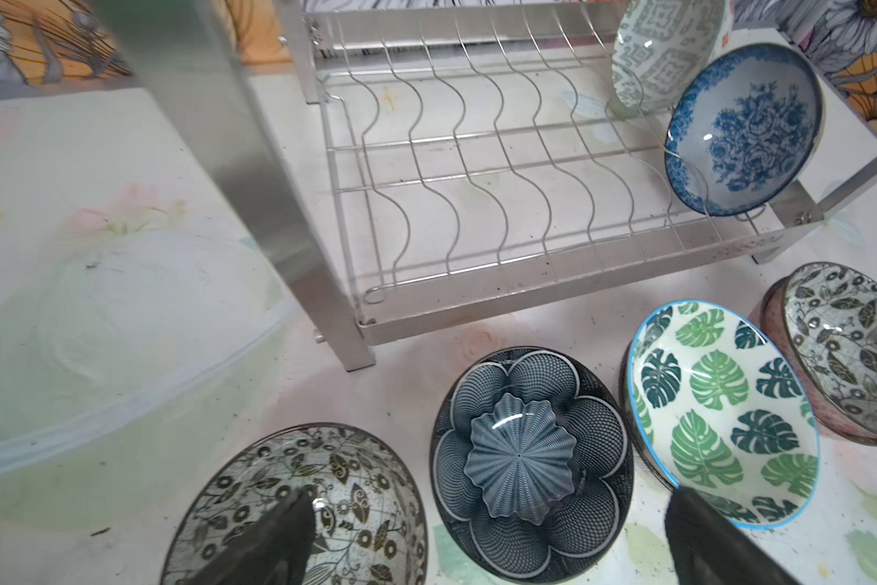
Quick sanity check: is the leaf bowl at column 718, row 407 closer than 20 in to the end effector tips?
yep
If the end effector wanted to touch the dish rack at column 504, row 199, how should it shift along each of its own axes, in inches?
Looks like 0.6 in right, 0.6 in up and 11.2 in forward.
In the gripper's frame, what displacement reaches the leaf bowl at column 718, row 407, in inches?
In the gripper's own frame, the offset from the fingertips to the leaf bowl at column 718, row 407 is 6.3 in right, 3.5 in down and 5.3 in forward.
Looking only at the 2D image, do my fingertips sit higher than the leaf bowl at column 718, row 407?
Nope.
